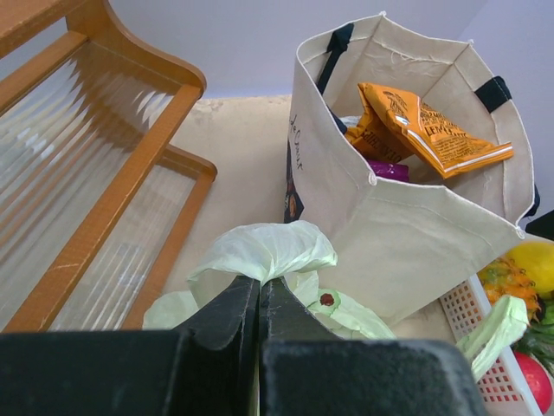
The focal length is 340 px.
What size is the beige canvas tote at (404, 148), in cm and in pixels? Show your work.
Actual size ~ 32.4 cm
Edge pixels: (366, 18), (447, 290)
Size in pixels = sqrt((447 - 366)**2 + (290 - 18)**2) = 284 px
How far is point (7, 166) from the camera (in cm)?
37.5
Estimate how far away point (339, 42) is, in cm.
37.8
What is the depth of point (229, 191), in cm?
50.4
